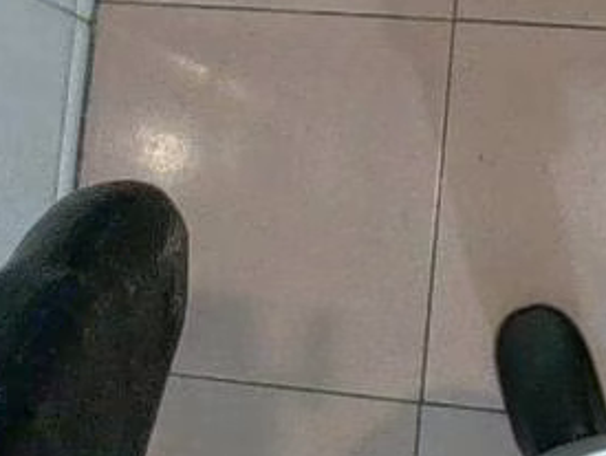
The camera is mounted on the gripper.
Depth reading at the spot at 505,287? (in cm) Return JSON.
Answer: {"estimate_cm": 65.7}
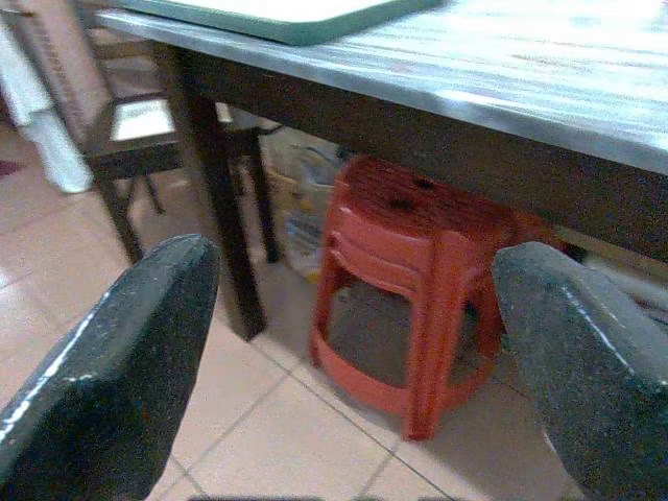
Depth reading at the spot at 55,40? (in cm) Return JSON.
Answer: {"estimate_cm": 115.8}
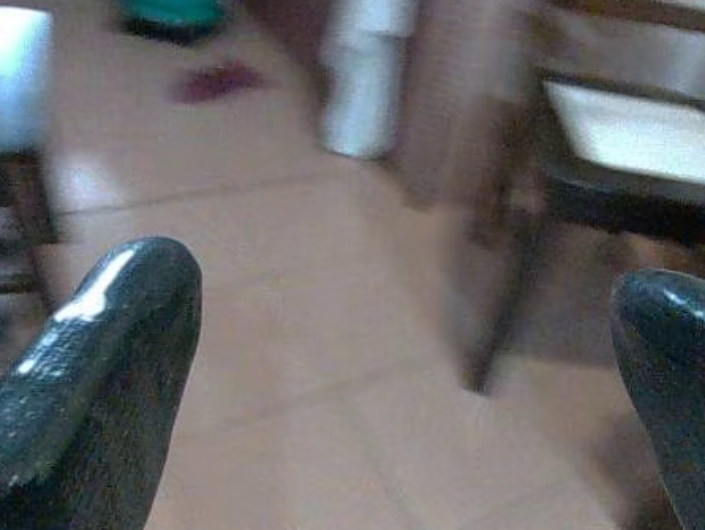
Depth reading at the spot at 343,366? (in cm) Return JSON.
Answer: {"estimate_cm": 104.9}
